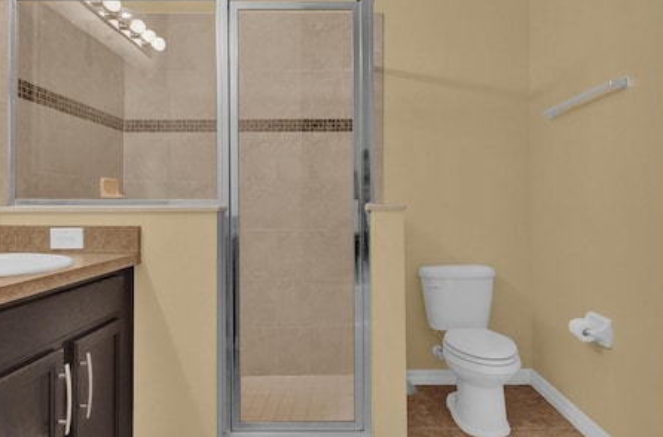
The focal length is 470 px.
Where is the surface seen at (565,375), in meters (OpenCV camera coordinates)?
(1.18, 0.79, 2.33)

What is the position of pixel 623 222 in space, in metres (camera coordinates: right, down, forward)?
(1.17, 0.01, 1.84)

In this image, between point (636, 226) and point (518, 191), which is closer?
point (636, 226)

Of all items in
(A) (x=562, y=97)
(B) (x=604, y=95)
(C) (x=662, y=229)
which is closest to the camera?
(C) (x=662, y=229)

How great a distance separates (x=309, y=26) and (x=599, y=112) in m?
1.29

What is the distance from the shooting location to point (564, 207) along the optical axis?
2332 mm

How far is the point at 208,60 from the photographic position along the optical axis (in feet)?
6.18

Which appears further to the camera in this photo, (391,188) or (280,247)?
(391,188)

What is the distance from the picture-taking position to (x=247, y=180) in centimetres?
186

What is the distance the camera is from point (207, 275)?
180 cm

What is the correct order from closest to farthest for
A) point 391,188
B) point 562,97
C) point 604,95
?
point 604,95, point 562,97, point 391,188

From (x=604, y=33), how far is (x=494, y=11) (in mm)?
905

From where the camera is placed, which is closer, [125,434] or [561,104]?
[125,434]

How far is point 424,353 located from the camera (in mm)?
2763

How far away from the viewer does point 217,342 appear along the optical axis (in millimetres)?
1804

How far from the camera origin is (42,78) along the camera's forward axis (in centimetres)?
196

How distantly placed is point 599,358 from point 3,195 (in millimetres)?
2543

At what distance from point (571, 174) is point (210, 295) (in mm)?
1770

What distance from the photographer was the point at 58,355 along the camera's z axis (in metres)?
1.32

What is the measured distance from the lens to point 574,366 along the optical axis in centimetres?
224

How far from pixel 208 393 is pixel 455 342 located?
113 cm

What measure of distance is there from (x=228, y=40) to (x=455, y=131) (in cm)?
146

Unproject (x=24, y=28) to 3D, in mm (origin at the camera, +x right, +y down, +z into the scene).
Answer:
(-1221, -756, 1881)
